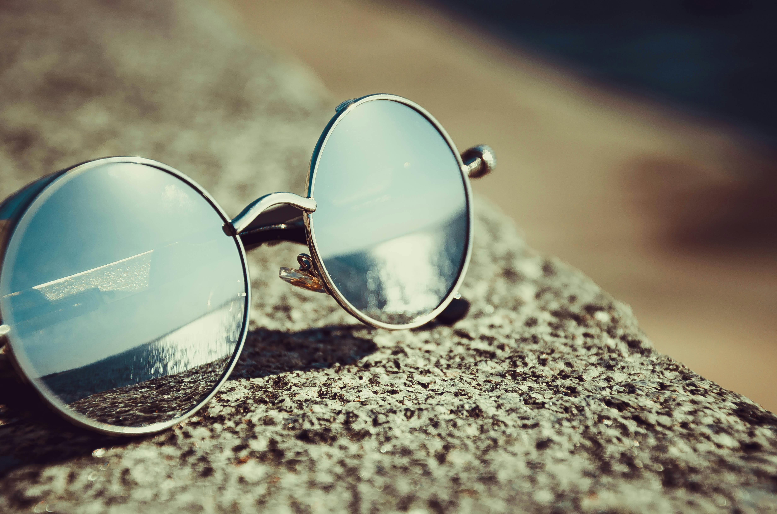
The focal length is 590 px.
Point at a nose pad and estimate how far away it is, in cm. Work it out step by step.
Pixel: (303, 275)
Opposite edges: (280, 268), (325, 289)
Size in pixels = √((325 − 280)² + (289 − 268)²) = 50 px
Real size ≈ 1.0 cm
Distance from the camera = focal length × real size ÷ size in pixels = 590 × 1.0 ÷ 50 = 11.8 cm
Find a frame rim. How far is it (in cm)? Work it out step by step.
Pixel: (311, 233)
Opposite edges: (372, 95), (398, 328)
Size in pixels = √((398 − 372)² + (328 − 95)²) = 234 px
Real size ≈ 4.8 cm
Distance from the camera = focal length × real size ÷ size in pixels = 590 × 4.8 ÷ 234 = 12.1 cm
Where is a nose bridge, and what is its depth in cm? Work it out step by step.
Pixel: (266, 205)
Opposite edges: (230, 222), (314, 199)
Size in pixels = √((314 − 230)² + (222 − 199)²) = 87 px
Real size ≈ 1.6 cm
Distance from the camera = focal length × real size ÷ size in pixels = 590 × 1.6 ÷ 87 = 10.9 cm
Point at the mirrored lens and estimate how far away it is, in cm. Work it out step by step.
Pixel: (389, 212)
Opposite edges: (377, 100), (402, 324)
Size in pixels = √((402 − 377)² + (324 − 100)²) = 225 px
Real size ≈ 5.0 cm
Distance from the camera = focal length × real size ÷ size in pixels = 590 × 5.0 ÷ 225 = 13.1 cm
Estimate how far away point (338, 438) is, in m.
0.100
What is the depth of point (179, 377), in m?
0.104
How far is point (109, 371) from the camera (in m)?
0.099
